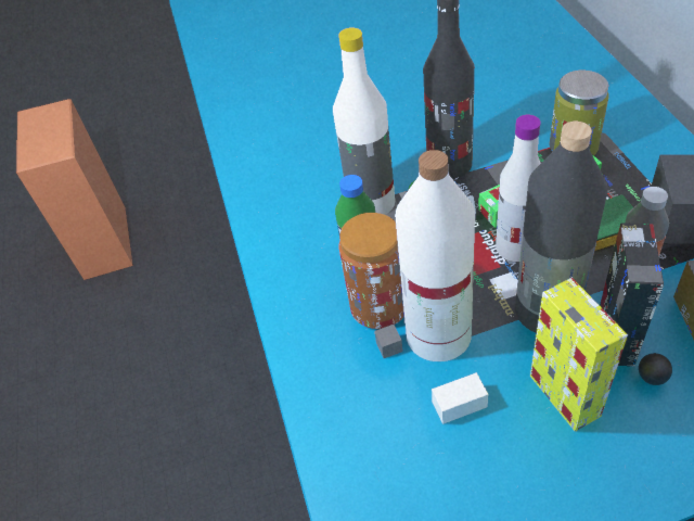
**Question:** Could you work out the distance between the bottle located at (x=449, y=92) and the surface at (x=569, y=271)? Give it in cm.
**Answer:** 34.2 centimetres.

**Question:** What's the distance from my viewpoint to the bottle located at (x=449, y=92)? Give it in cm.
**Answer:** 101.7 centimetres.

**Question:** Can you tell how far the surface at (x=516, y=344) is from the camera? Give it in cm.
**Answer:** 92.3 centimetres.

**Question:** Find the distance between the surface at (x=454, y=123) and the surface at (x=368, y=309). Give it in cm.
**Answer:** 33.1 centimetres.

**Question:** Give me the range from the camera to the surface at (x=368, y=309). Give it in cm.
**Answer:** 93.0 centimetres.

